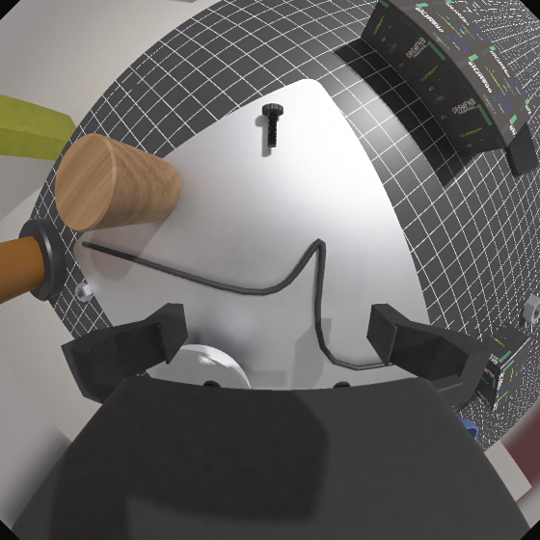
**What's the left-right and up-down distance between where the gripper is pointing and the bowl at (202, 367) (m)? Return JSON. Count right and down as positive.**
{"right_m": -0.063, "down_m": 0.066}

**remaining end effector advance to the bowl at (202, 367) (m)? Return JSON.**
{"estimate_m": 0.040}

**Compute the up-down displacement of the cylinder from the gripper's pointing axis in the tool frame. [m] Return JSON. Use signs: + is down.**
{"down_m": -0.074}

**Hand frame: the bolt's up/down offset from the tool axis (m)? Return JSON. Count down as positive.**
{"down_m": -0.126}

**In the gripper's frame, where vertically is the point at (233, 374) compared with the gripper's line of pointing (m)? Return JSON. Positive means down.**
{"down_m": 0.070}

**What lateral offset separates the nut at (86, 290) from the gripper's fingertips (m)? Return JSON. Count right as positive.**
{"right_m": -0.177}

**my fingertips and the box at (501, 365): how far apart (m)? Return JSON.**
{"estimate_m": 0.237}

